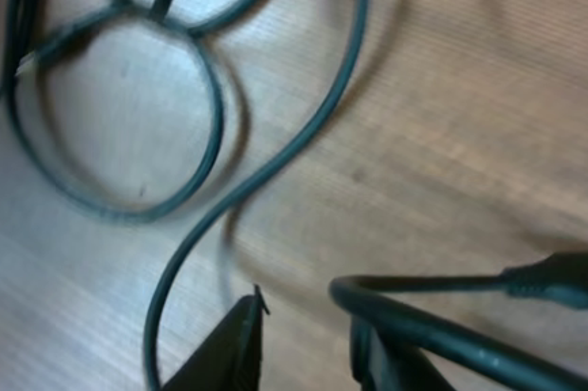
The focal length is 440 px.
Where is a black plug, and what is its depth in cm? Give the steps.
Location: (580, 280)
Edge pixels: (570, 253), (570, 306)
Apparent size = 306 − 253 = 53 px
Physical size ≈ 2.0 cm
Distance = focal length × physical size / apparent size = 440 × 2.0 / 53 = 16.6 cm
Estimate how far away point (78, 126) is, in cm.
22.3
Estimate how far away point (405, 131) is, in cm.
18.2
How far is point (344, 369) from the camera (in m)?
0.191
